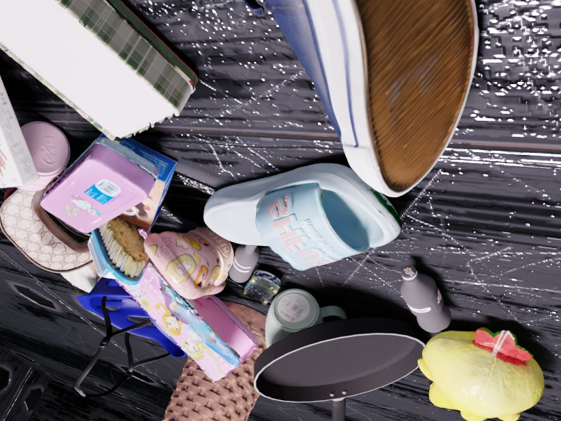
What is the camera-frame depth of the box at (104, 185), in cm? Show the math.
Edges: (54, 216), (124, 147)
Real size parallel to the image plane ≈ 11.0 cm
Size in the image = sqrt((124 - 54)^2 + (216 - 147)^2) = 98 px
Focal length ≈ 640 px
Distance = focal length * real size / size in the image = 640 * 11.0 / 98 = 71.8 cm
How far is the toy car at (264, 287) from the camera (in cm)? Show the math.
Edges: (248, 280), (277, 293)
Real size parallel to the image plane ≈ 4.2 cm
Size in the image = sqrt((277 - 248)^2 + (293 - 280)^2) = 32 px
Distance = focal length * real size / size in the image = 640 * 4.2 / 32 = 84.0 cm
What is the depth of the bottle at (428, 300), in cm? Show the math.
Edges: (404, 267), (443, 330)
Real size parallel to the image plane ≈ 7.8 cm
Size in the image = sqrt((443 - 404)^2 + (330 - 267)^2) = 74 px
Distance = focal length * real size / size in the image = 640 * 7.8 / 74 = 67.5 cm
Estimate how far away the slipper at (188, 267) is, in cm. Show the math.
Edges: (145, 252), (233, 252)
Real size parallel to the image plane ≈ 11.0 cm
Size in the image = 233 - 145 = 88 px
Distance = focal length * real size / size in the image = 640 * 11.0 / 88 = 80.0 cm
